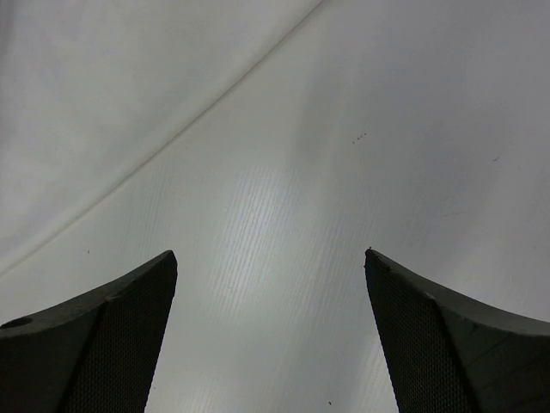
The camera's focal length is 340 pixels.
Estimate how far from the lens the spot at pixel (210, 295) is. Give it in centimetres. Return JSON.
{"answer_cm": 35.2}
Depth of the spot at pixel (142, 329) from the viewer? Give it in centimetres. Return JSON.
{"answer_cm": 10.7}
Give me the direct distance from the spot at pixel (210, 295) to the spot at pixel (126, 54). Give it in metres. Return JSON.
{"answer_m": 0.285}
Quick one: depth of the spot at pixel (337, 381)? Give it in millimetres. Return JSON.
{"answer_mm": 309}
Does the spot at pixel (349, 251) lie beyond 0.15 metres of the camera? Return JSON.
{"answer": true}
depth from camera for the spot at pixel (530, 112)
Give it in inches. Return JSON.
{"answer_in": 9.9}
